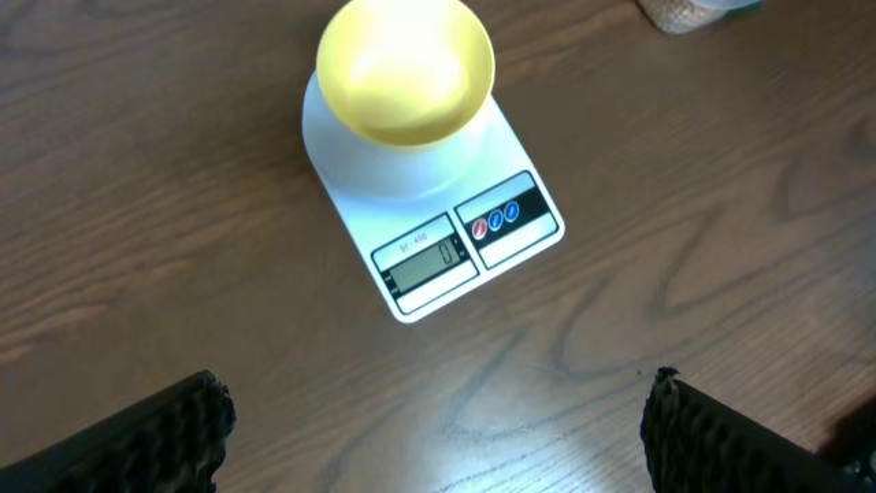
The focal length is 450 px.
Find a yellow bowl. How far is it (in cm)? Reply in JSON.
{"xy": [405, 59], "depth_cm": 33.7}
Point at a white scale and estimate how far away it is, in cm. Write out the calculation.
Pixel: (448, 211)
Endpoints: (339, 211), (505, 121)
Size in pixels = sqrt((505 - 339)^2 + (211 - 121)^2) = 189 px
Real size: about 14.9 cm
Depth = focal length * real size / size in pixels = 450 * 14.9 / 189 = 35.5 cm
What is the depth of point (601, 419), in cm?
34.3
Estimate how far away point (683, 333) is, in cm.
35.5
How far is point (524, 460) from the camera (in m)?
0.337
